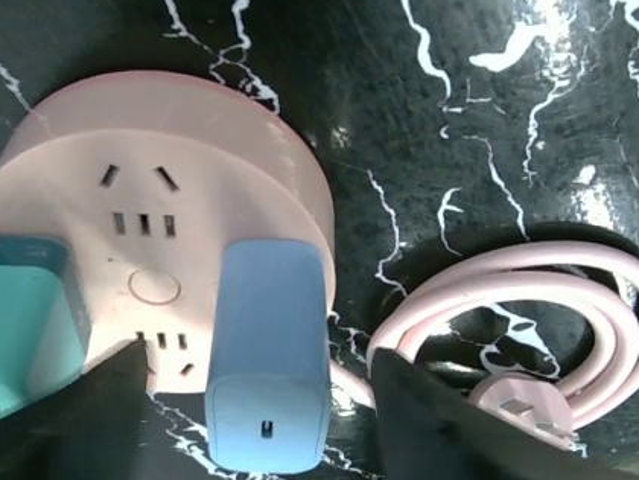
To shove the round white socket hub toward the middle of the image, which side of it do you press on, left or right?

left

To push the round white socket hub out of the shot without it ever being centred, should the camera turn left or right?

right

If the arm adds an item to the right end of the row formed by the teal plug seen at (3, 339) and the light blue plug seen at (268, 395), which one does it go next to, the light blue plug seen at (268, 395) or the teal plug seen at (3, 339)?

the light blue plug

